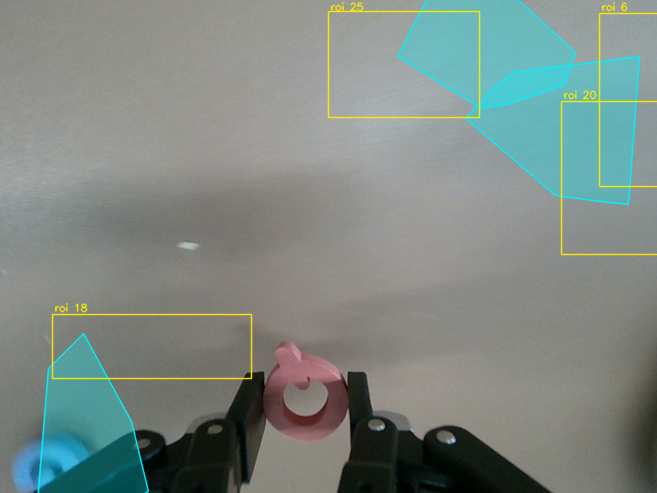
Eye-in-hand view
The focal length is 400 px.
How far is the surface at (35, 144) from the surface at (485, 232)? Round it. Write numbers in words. Twenty-one centimetres.
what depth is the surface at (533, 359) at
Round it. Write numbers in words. Twenty-one centimetres.
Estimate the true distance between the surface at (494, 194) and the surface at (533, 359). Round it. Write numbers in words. Nine centimetres.
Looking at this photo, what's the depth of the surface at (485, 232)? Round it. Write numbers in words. Nineteen centimetres.
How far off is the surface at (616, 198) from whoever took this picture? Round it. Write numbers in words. Nineteen centimetres.
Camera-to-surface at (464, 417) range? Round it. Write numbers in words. Twenty-one centimetres.
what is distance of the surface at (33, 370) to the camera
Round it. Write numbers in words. Nineteen centimetres.
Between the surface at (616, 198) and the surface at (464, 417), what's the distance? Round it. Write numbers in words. Fourteen centimetres.
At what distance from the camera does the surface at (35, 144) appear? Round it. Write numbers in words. Seventeen centimetres.
